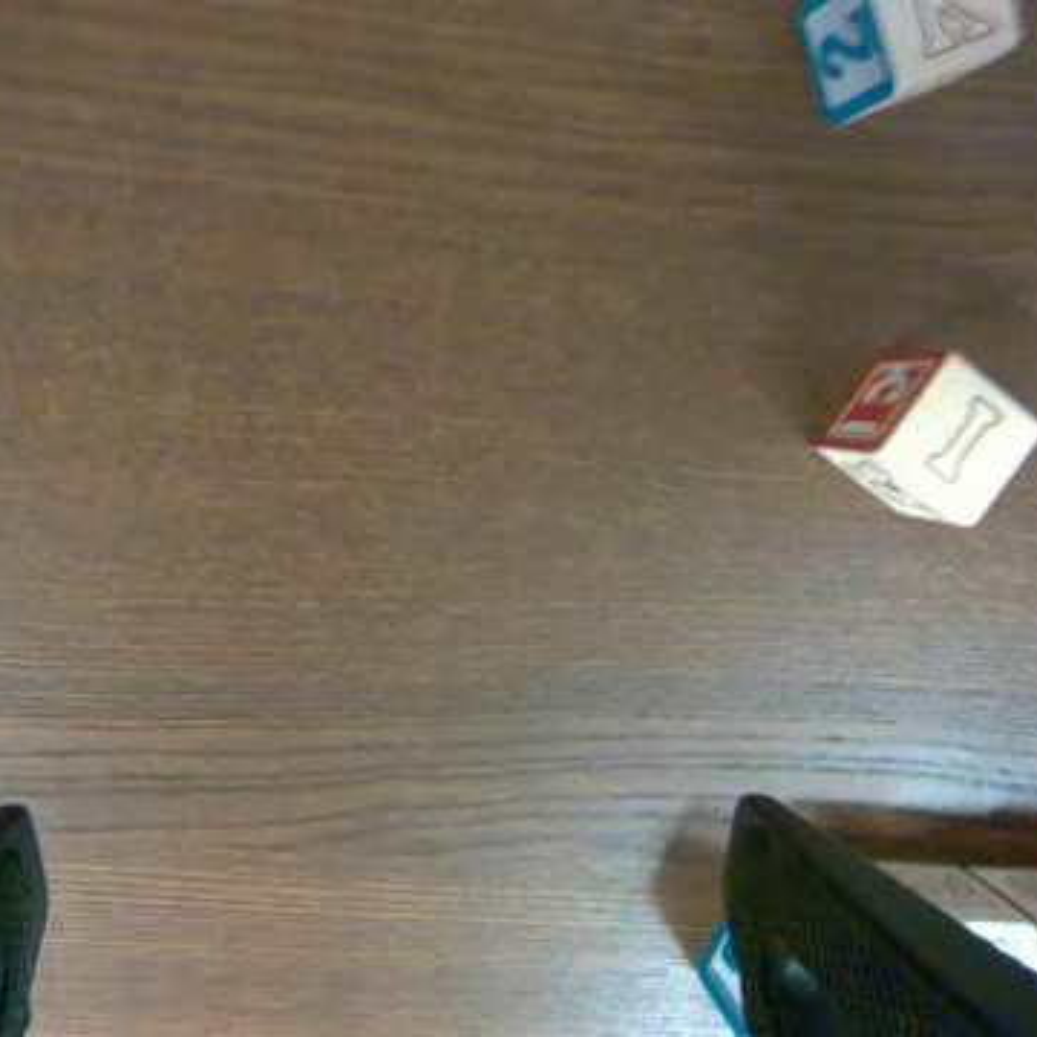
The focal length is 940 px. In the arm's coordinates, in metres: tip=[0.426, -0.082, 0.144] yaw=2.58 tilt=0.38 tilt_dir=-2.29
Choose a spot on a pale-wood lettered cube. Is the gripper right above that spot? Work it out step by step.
Pale-wood lettered cube: at (928, 436)
Going straight down, the gripper lands at: (352, 603)
Offset right in the image: about 0.134 m
Offset up in the image: about 0.045 m
Image right, in the arm's axes = (cos(yaw), sin(yaw)) = (cos(2.58), sin(2.58)) = (-0.846, 0.533)
Image up, in the arm's axes = (-sin(yaw), cos(yaw)) = (-0.533, -0.846)
Move = offset right * image right + offset up * image up = 0.134 * (-0.846, 0.533) + 0.045 * (-0.533, -0.846) = (-0.137, 0.033) m
New position = tip + move = (0.426, -0.082) + (-0.137, 0.033) = (0.289, -0.049) m
Length of the move = sqrt((-0.137)^2 + 0.033^2) = 0.141 m
Lined up (within 0.02 m)? 0.141 >= 0.02, so no
